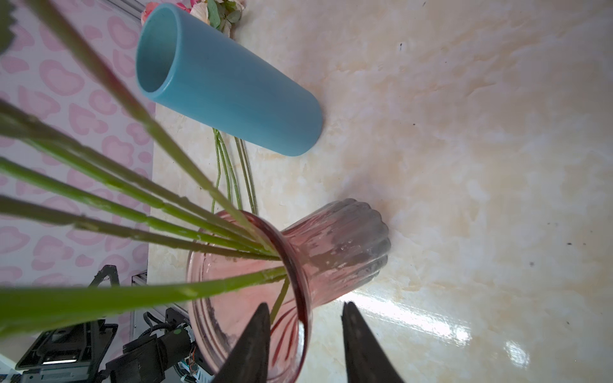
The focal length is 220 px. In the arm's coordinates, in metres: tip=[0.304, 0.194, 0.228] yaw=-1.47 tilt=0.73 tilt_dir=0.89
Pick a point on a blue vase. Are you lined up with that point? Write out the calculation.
Blue vase: pixel (199, 73)
Going straight down, the gripper lands at: (312, 305)
Offset right in the picture ≈ -0.108 m
Offset up in the picture ≈ 0.140 m
Picture right, in the arm's axes = (cos(yaw), sin(yaw)) = (cos(-1.47), sin(-1.47)) = (0.101, -0.995)
Picture up, in the arm's axes = (-sin(yaw), cos(yaw)) = (0.995, 0.101)
Move = offset right × picture right + offset up × picture up = -0.108 × (0.101, -0.995) + 0.140 × (0.995, 0.101) = (0.128, 0.122) m
New position = tip + move = (0.304, 0.194) + (0.128, 0.122) = (0.432, 0.316) m
Distance to move = √(0.128² + 0.122²) = 0.177 m
Lined up (within 0.02 m)? 0.177 ≥ 0.02, so no
